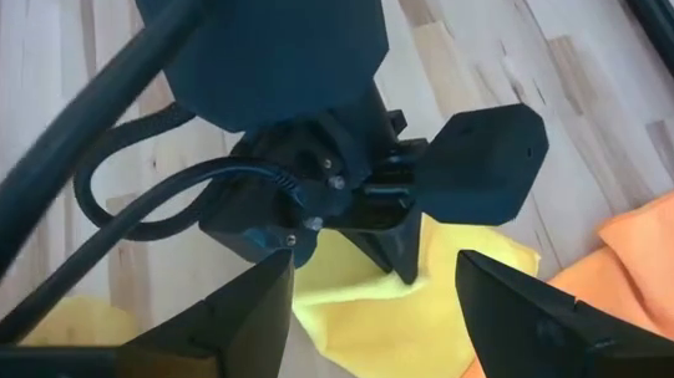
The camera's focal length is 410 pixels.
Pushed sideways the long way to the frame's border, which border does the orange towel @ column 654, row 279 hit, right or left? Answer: Left
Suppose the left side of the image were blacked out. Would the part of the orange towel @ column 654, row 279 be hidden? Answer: No
